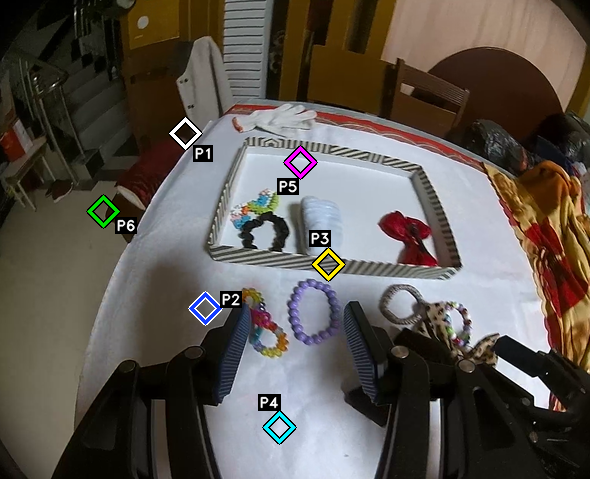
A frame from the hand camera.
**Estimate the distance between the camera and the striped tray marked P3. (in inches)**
In camera coordinates, the striped tray marked P3 has a depth of 10.3 inches.

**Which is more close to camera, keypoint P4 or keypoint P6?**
From the camera's viewpoint, the closer of keypoint P4 and keypoint P6 is keypoint P4.

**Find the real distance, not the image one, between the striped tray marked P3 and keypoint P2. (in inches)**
The straight-line distance between the striped tray marked P3 and keypoint P2 is 5.8 inches.

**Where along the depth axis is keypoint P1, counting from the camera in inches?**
The camera sees keypoint P1 at a depth of 35.6 inches.

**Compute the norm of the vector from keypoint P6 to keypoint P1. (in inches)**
Keypoint P6 and keypoint P1 sit about 36.3 inches from each other.

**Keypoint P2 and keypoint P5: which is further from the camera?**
Of keypoint P2 and keypoint P5, the one with the larger depth is keypoint P5.

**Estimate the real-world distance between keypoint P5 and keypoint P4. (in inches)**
Keypoint P5 and keypoint P4 are 15.2 inches apart.

